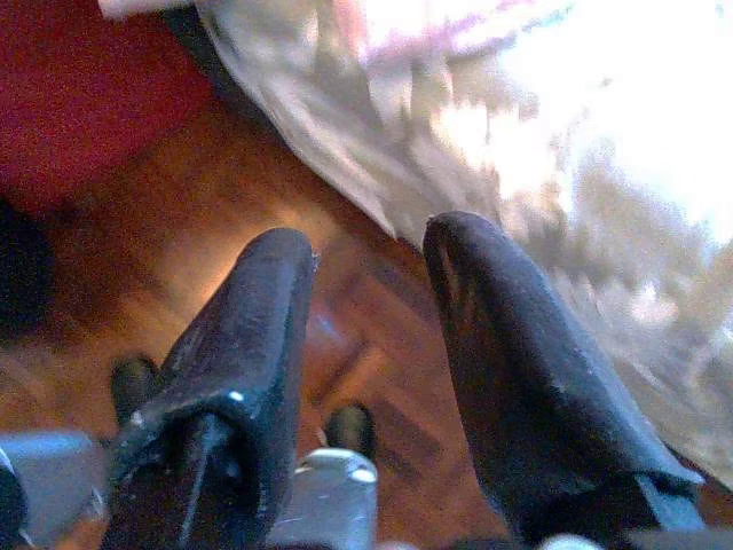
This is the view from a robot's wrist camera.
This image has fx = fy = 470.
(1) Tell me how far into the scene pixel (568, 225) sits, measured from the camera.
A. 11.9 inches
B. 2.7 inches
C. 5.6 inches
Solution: A. 11.9 inches
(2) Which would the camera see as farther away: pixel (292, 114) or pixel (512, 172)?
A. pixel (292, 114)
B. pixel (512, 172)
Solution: A. pixel (292, 114)
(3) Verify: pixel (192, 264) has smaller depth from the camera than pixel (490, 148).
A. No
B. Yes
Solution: A. No
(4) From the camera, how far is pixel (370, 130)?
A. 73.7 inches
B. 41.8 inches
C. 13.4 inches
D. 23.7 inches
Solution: C. 13.4 inches
